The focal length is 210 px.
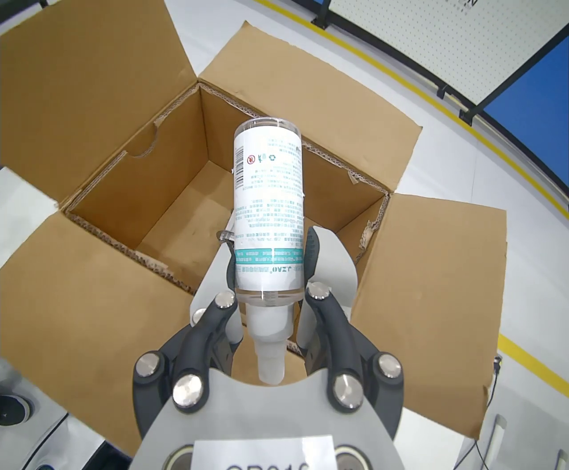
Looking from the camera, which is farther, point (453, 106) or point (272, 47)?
point (453, 106)

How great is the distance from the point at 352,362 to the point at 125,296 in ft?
0.649

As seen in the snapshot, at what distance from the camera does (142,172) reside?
0.269 metres

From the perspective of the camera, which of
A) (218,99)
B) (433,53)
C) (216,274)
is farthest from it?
(433,53)

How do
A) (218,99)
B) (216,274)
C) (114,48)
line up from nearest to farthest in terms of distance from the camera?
(216,274) → (114,48) → (218,99)

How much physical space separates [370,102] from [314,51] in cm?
172.5

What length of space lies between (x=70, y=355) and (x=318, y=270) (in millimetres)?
209

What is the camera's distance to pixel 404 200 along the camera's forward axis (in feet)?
0.905

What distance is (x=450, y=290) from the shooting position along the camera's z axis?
203 mm

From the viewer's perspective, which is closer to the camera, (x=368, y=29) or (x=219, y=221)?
(x=219, y=221)

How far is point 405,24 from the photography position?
1.470 m

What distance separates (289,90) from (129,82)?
0.618 feet

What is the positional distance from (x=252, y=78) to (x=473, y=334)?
374mm

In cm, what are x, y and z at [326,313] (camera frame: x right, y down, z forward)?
(1.7, 3.0, 7.8)

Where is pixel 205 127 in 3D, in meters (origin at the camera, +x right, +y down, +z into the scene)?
(-0.119, -0.165, 0.337)

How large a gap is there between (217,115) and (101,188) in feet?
0.574

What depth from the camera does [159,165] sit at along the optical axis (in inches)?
11.46

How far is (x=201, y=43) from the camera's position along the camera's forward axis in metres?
1.322

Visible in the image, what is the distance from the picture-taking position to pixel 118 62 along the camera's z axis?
0.192 meters

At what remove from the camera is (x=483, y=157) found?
169.3cm

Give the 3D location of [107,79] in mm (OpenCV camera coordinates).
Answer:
(-164, -146, 191)

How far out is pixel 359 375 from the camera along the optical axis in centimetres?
6.0

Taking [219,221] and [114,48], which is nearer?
[114,48]
